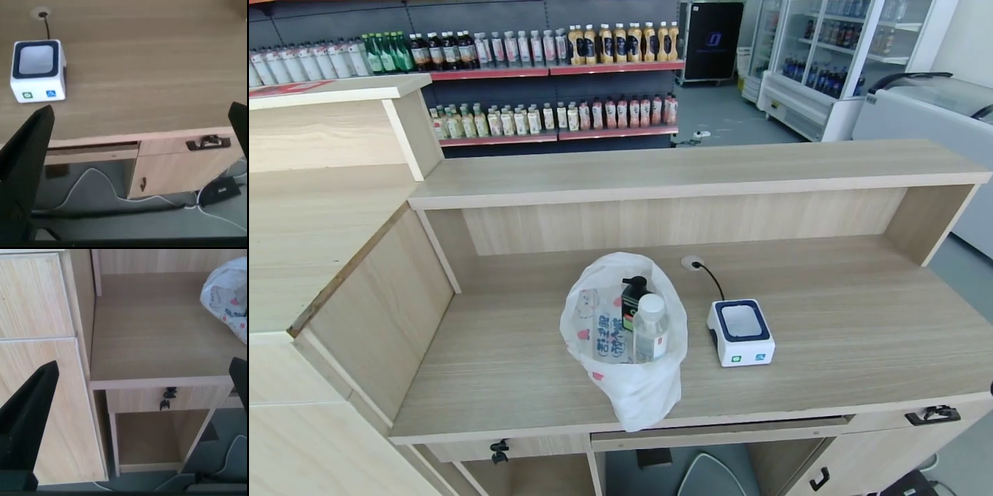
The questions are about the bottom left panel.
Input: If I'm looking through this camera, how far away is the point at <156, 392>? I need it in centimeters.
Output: 50.9 cm
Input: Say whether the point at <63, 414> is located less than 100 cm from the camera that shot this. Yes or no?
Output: yes
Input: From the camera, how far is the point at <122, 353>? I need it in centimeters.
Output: 51.5 cm
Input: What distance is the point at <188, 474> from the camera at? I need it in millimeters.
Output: 1019 mm
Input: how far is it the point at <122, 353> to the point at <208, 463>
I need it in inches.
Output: 32.0 in
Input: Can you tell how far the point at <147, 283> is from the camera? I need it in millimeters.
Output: 721 mm
